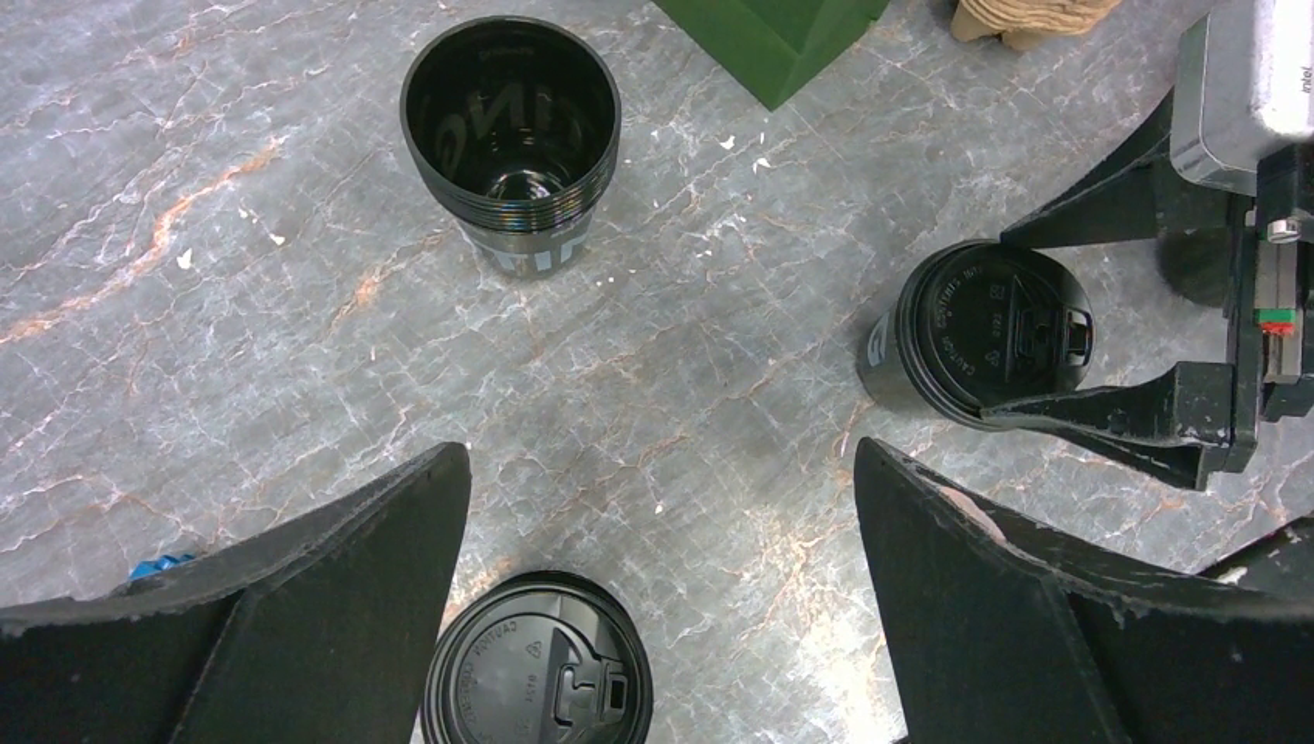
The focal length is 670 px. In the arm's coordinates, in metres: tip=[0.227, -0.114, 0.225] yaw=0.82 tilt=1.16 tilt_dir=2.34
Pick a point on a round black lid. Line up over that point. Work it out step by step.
Round black lid: at (1001, 306)
Where the gripper would land: (619, 517)
Error right in the image ≈ 0.169 m
Error up in the image ≈ 0.088 m
Image right, in the arm's axes = (cos(yaw), sin(yaw)) = (cos(0.82), sin(0.82)) = (0.682, 0.731)
Image up, in the arm's axes = (-sin(yaw), cos(yaw)) = (-0.731, 0.682)
Move = error right · image right + error up · image up = 0.169 · (0.682, 0.731) + 0.088 · (-0.731, 0.682) = (0.051, 0.184) m
Target = tip + move = (0.227, -0.114) + (0.051, 0.184) = (0.278, 0.070) m
Distance to move = √(0.051² + 0.184²) = 0.191 m
Lined up to begin with (within 0.02 m)? 0.191 ≥ 0.02, so no
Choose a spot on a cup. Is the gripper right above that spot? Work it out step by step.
Cup: at (509, 89)
Where the gripper would land: (619, 517)
Error right in the image ≈ -0.058 m
Error up in the image ≈ 0.193 m
Image right, in the arm's axes = (cos(yaw), sin(yaw)) = (cos(0.82), sin(0.82)) = (0.682, 0.731)
Image up, in the arm's axes = (-sin(yaw), cos(yaw)) = (-0.731, 0.682)
Move = error right · image right + error up · image up = -0.058 · (0.682, 0.731) + 0.193 · (-0.731, 0.682) = (-0.181, 0.089) m
Target = tip + move = (0.227, -0.114) + (-0.181, 0.089) = (0.046, -0.025) m
Distance to move = √((-0.181)² + 0.089²) = 0.202 m
Lined up (within 0.02 m)? 0.202 ≥ 0.02, so no
